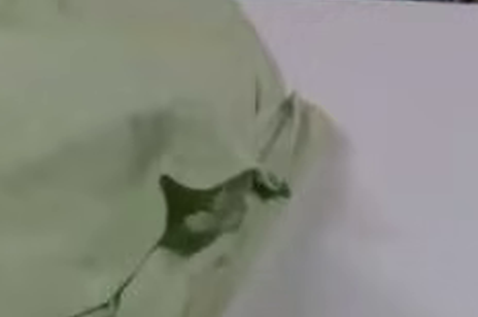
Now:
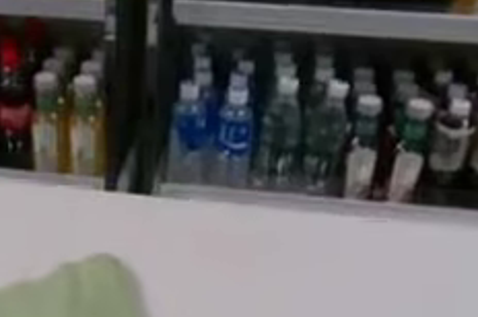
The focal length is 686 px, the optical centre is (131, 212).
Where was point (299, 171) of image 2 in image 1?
hidden
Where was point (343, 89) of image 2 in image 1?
out of view
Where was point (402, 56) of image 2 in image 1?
out of view
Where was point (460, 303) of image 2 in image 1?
[408, 49]
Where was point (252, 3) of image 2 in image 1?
out of view
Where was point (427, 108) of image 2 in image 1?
out of view
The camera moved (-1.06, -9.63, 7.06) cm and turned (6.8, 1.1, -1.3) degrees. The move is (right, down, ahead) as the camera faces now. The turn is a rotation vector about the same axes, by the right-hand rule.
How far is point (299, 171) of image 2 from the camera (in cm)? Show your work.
Same point in image 1: hidden, so can't triangulate
Estimated depth ≈ 119.4 cm
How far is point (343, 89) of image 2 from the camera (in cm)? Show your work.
Same point in image 1: out of view, so can't triangulate
Estimated depth ≈ 111.8 cm
